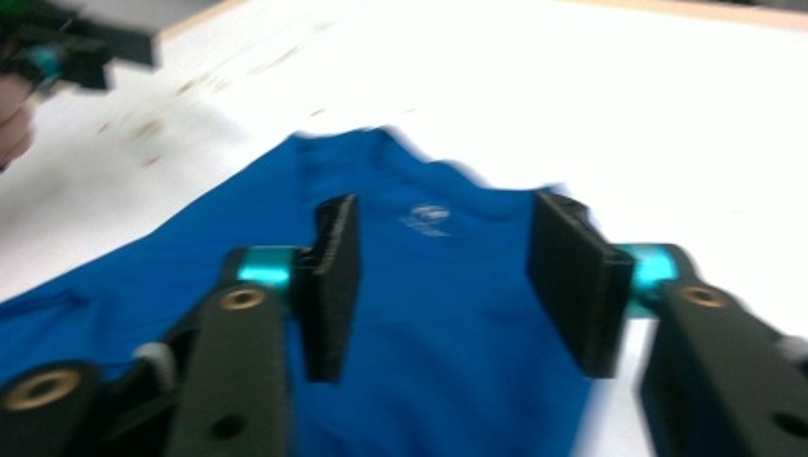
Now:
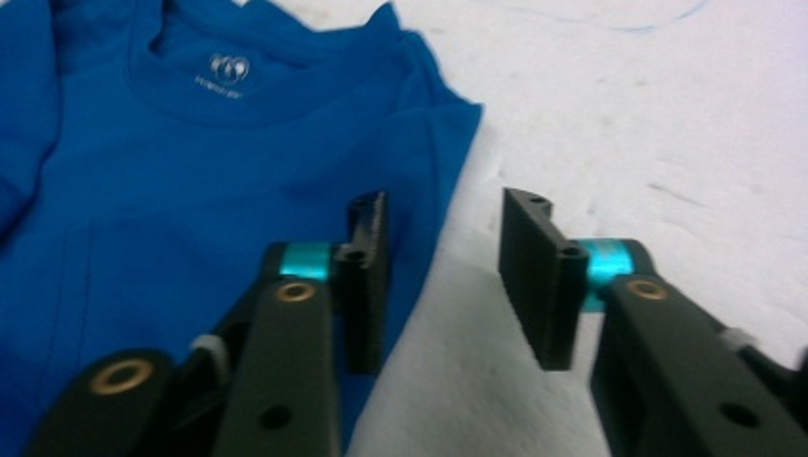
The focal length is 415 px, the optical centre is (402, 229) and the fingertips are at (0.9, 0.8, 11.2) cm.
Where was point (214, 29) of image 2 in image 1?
[412, 181]
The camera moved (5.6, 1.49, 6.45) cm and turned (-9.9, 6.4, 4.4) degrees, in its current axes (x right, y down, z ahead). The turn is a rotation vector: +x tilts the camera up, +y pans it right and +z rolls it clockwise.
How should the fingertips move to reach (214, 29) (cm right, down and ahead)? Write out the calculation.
Same point in image 1: (412, 181)
Lens distortion: small
Without the rotation = (412, 181) rotated by (9.9, -6.4, -4.4) degrees = (358, 107)
Parallax in x = 358 − 214 = 144 px
Pixels from centre = 358 − 402 = -44 px
Depth = (focal length × move right − pixels from centre × move ahead) / parallax = (415 × 5.6 − (-44) × 6.45) / 144 = (2324 − (-283.8)) / 144 = 2607.8 / 144 = 18.1 cm
Right of the camera = (x − centre x) × depth / focal length = (214 − 402) × 18.1 / 415 = -8.2 cm
Down from the camera = (y − centre y) × depth / focal length = (29 − 229) × 18.1 / 415 = -8.7 cm
From the fingertips = (right, down, depth) − fingertips = (-8.2, -8.7, 18.1) − (0.9, 0.8, 11.2) = (-9.1, -9.5, 6.9) cm
Between the fingers? no
